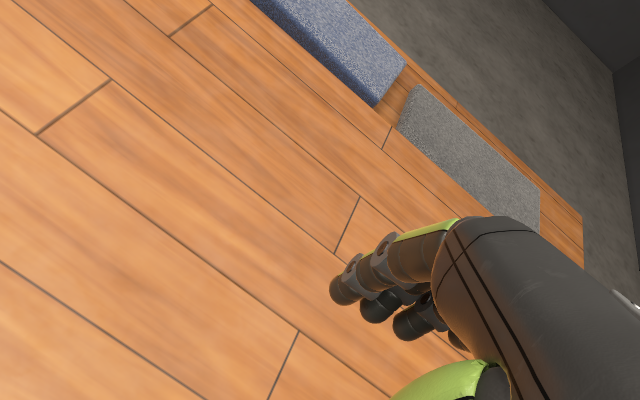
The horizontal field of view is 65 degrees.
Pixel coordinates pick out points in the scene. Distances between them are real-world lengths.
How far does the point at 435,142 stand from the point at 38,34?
1.040 meters

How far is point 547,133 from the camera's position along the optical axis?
3.316 meters

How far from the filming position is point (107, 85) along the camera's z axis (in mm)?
620

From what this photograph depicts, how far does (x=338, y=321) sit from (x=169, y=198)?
0.264 metres

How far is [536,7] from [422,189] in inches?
175.36

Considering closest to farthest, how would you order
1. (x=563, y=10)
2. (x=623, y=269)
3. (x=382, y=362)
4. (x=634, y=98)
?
(x=382, y=362)
(x=623, y=269)
(x=634, y=98)
(x=563, y=10)

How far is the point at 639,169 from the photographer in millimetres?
3704

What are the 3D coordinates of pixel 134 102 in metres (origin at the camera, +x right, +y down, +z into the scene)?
(-0.235, -0.123, 0.631)

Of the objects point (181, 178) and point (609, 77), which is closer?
point (181, 178)

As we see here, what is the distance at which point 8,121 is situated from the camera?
528 mm

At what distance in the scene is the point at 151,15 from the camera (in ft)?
2.359

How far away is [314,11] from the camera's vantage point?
1350 mm

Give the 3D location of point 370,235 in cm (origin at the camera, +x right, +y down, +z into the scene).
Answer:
(7.7, 5.4, 75.8)

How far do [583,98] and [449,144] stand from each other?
3.266m

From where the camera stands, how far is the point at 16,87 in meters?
0.551

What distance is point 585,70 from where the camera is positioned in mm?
4495

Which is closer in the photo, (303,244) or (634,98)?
(303,244)

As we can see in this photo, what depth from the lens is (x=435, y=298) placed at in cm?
12.5

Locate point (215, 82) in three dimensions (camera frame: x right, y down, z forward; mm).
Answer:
(-153, -172, 727)

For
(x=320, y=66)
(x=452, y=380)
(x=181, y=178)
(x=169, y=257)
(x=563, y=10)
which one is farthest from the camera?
(x=563, y=10)

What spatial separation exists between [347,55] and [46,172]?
95.9 centimetres

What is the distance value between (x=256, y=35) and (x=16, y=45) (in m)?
0.368

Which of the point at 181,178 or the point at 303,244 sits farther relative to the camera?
the point at 303,244
